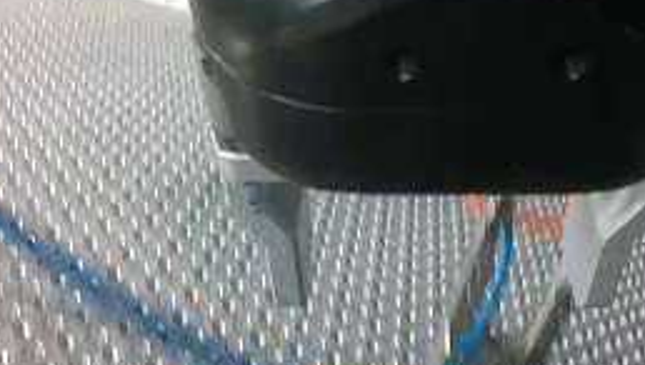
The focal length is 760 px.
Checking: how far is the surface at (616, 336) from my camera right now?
48.3 cm.
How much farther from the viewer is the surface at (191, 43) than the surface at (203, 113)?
13.9 cm.
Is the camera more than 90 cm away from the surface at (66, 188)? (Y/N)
N.
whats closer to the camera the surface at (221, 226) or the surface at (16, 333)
The surface at (16, 333).
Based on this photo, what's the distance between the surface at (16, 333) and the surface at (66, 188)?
13.3 cm.
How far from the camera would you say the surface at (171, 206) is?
48.1 cm.
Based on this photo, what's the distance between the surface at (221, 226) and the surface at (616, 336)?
26.7 cm.
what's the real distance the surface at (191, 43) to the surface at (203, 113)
16.3 cm.
